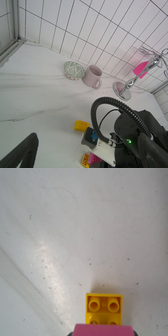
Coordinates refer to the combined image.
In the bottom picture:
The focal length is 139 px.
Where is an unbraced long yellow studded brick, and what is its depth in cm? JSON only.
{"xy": [104, 306], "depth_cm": 12.3}
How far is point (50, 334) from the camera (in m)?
0.144
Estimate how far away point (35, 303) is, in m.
0.139
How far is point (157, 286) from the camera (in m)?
0.134
